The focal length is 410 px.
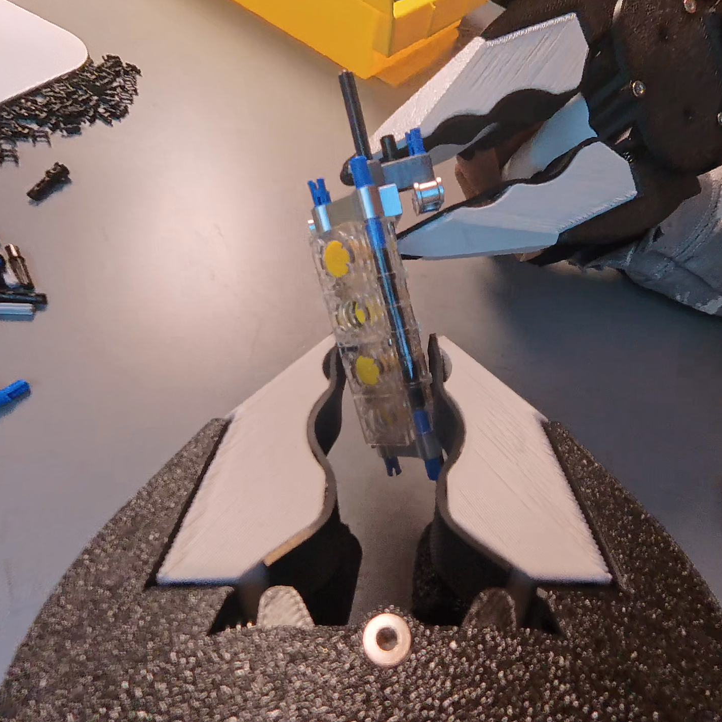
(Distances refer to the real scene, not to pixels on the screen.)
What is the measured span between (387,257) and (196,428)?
0.116 m

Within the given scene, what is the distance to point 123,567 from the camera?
0.066 metres

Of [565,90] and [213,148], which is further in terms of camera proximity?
[213,148]

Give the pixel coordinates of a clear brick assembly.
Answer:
(371, 315)

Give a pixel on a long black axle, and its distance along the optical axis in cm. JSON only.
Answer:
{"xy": [355, 115], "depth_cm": 12.4}

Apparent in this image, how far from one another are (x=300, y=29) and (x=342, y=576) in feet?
1.329

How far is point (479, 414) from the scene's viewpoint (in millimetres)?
94

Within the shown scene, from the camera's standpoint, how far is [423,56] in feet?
1.292

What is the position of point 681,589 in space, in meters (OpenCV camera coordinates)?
(0.049, 0.035, 0.056)

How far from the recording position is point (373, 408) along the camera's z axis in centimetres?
12.6

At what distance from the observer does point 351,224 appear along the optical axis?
11.6 cm

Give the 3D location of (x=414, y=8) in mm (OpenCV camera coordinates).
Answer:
(42, -262, 316)

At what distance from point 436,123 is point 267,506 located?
0.413 feet

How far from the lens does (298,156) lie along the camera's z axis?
287 millimetres

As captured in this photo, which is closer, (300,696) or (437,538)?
(300,696)

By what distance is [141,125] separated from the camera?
0.270 m

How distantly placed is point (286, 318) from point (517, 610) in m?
0.179

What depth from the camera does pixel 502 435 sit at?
8.8 cm

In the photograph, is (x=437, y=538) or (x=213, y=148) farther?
(x=213, y=148)
